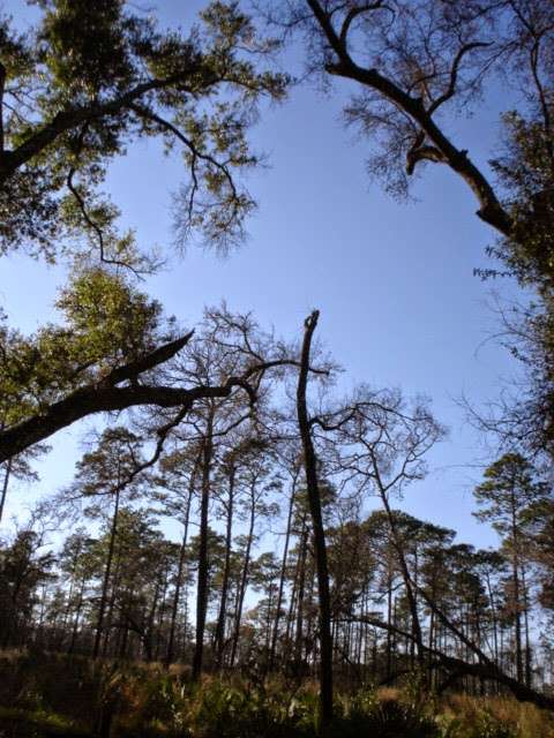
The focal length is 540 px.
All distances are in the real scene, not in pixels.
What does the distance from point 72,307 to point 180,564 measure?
2745 cm

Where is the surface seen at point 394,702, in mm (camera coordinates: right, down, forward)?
(1966, 5607, 9047)

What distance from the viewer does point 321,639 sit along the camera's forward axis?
9.71 metres

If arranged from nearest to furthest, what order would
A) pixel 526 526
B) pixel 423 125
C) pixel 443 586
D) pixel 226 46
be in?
pixel 423 125
pixel 226 46
pixel 526 526
pixel 443 586

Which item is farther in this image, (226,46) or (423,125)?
(226,46)

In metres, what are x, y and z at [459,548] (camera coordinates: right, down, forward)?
(11.84, 11.62, 34.91)

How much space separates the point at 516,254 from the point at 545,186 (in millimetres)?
739

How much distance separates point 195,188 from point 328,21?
4728 millimetres

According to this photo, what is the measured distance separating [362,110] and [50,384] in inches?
253

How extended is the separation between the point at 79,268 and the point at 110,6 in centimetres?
424

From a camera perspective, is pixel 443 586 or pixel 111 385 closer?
pixel 111 385

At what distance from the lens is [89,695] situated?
15016mm

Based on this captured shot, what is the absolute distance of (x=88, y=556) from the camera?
38.9 meters

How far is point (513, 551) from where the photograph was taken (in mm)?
23578

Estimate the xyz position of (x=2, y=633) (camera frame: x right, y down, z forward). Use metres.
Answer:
(-18.86, 18.22, 37.09)

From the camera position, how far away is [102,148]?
31.4 feet

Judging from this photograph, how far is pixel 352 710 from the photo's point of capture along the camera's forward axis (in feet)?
29.6

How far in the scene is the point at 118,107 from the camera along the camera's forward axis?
8.45m

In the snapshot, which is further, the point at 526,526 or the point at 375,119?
the point at 526,526

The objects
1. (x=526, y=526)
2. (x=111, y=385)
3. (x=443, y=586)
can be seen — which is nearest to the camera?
(x=111, y=385)

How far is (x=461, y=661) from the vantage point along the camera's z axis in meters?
4.71

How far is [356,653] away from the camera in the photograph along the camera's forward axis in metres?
50.4

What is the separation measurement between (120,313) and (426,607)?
38.7 metres
